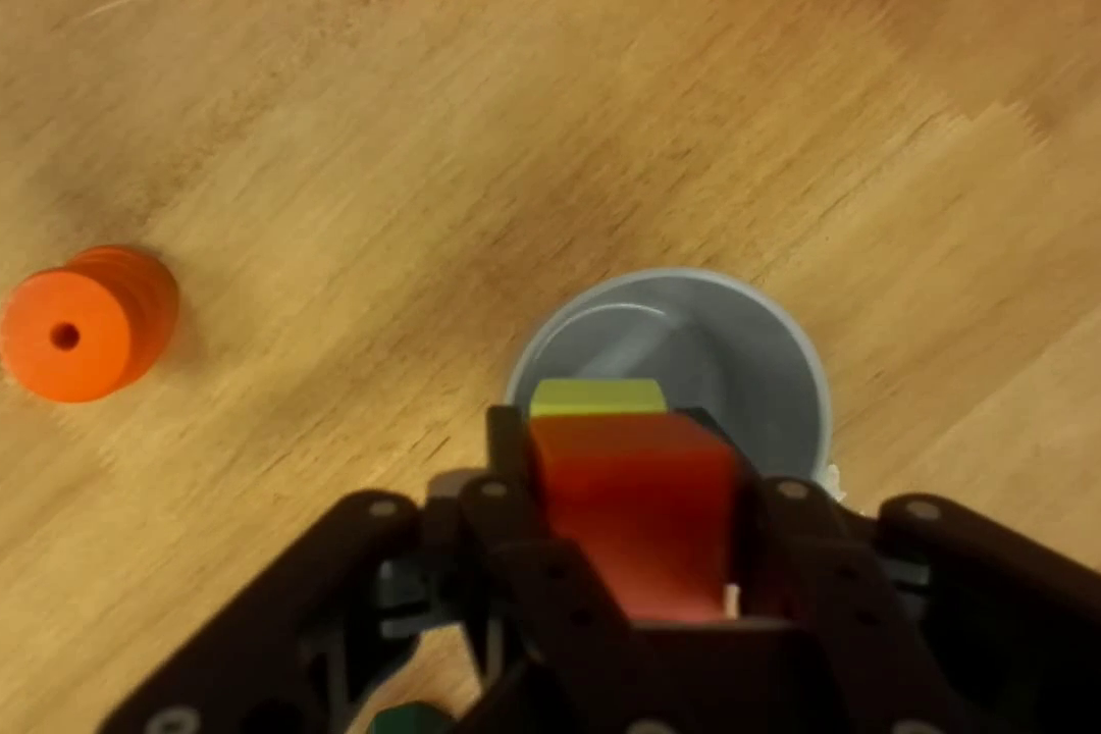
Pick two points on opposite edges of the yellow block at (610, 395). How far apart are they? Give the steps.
True span ~ 2.9 cm
Edge pixels: (532, 399), (662, 394)
Apparent span = sqrt((662 - 532)**2 + (399 - 394)**2) = 130 px
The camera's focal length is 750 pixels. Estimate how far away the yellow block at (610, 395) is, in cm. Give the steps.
Depth = focal length * true span / apparent span = 750 * 2.9 / 130 = 16.7 cm
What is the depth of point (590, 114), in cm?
23.7
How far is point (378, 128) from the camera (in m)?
0.235
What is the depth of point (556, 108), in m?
0.236
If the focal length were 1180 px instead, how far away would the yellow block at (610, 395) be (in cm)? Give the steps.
Depth = focal length * true span / apparent span = 1180 * 2.9 / 130 = 26.3 cm
